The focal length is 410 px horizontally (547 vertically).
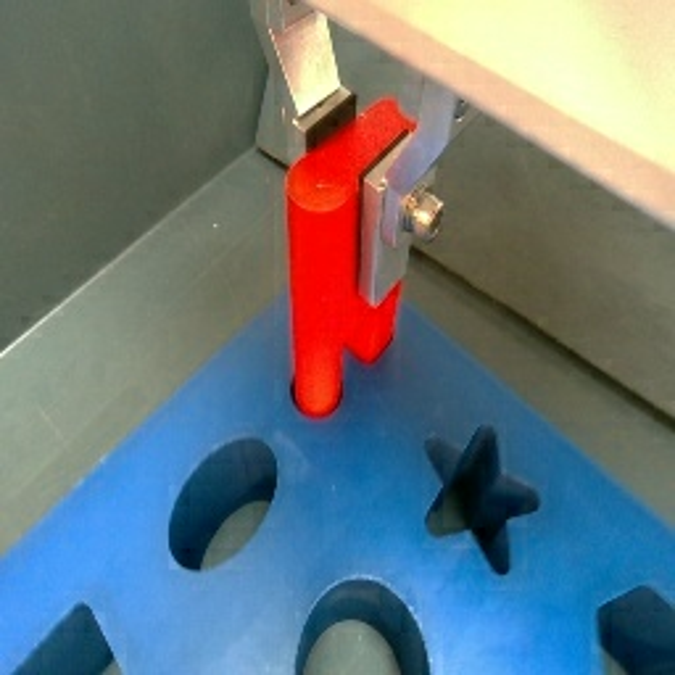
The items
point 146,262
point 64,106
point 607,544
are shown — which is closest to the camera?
point 607,544

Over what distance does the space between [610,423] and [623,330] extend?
0.041 metres

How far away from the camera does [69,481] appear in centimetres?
20.7

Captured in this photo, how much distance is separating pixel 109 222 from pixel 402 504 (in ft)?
0.782

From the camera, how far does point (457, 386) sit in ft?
0.596

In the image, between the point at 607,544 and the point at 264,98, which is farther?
the point at 264,98

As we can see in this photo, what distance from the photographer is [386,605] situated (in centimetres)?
14.8

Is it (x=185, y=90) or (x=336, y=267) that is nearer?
(x=336, y=267)

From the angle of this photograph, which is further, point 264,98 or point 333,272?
point 264,98

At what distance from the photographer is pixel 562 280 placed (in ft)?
0.820

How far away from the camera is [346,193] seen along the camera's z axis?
11.7cm

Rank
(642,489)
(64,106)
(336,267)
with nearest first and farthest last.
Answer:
(336,267) → (642,489) → (64,106)

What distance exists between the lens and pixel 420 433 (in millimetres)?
169

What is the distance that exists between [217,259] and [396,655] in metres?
0.212

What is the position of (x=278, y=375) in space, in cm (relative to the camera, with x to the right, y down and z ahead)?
(-2.3, 1.3, 18.1)

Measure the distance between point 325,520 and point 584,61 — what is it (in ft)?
0.418

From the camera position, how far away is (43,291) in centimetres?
25.4

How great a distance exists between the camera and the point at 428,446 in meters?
0.170

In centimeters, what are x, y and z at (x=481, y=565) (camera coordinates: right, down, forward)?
(5.4, 6.1, 14.5)

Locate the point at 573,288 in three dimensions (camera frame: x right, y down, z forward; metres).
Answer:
(0.148, -0.022, 0.248)

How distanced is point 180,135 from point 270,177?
72mm

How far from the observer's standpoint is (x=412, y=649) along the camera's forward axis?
14.5 centimetres

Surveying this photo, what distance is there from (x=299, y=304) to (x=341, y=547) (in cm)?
6.6
